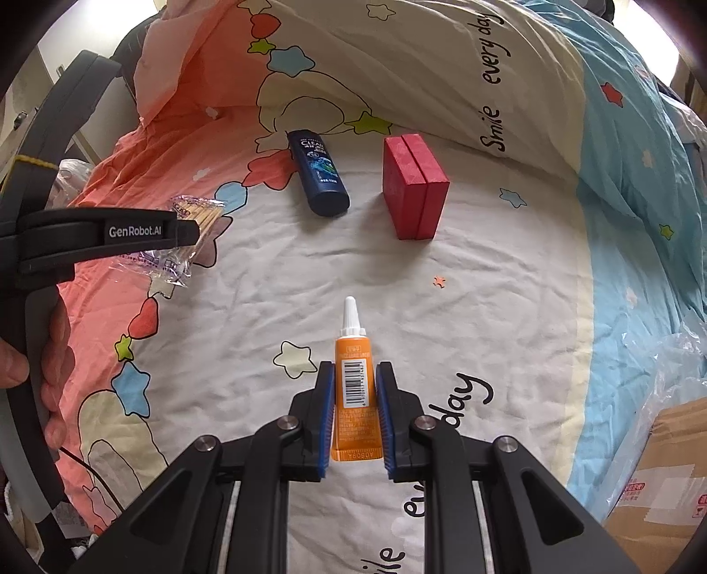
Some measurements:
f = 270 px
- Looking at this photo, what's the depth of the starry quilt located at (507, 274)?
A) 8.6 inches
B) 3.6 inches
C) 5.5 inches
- A
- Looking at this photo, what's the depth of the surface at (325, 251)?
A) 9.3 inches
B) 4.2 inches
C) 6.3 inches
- A
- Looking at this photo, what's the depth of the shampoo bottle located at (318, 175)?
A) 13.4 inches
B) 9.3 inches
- B
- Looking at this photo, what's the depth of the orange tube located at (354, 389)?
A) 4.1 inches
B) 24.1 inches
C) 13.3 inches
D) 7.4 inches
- A
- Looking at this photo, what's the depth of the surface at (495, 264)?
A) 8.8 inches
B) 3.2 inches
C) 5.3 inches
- A
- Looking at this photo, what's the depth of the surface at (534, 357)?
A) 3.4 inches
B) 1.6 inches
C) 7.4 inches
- C
